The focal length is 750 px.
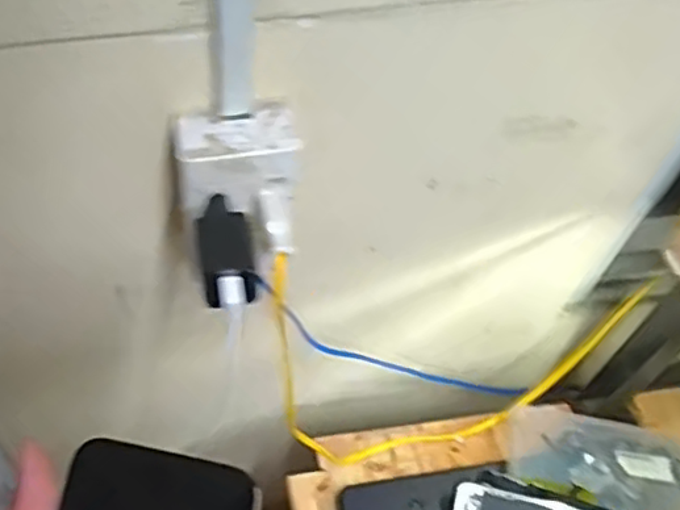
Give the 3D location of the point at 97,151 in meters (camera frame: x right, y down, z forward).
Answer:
(-0.148, -0.064, 0.444)

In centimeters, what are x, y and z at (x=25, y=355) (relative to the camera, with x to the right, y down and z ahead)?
(-26.2, 8.4, 59.4)

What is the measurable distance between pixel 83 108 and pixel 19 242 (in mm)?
127

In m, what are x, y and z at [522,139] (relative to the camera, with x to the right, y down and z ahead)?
(0.119, -0.077, 0.524)

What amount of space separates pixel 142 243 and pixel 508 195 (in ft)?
0.871

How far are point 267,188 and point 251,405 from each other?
0.376 metres

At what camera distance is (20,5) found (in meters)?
0.346

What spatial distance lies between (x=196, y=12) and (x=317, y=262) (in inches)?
10.47

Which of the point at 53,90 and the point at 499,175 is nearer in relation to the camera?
the point at 53,90

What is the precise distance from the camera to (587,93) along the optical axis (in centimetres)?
49.4

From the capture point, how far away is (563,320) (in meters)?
0.775

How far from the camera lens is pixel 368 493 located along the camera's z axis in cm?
70.8

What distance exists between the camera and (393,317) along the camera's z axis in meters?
0.688

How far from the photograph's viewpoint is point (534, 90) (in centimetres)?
49.0

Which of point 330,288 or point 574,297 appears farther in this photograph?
point 574,297

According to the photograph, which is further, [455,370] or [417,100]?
[455,370]

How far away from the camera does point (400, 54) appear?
450mm

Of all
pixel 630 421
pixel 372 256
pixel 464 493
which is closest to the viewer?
pixel 372 256

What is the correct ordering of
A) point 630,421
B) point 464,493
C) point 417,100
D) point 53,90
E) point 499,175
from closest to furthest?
point 53,90 < point 417,100 < point 499,175 < point 464,493 < point 630,421

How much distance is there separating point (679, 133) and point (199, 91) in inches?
13.38

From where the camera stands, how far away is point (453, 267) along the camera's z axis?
64.0cm

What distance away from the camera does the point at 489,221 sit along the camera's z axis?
1.940 feet

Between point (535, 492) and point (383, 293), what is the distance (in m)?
0.234
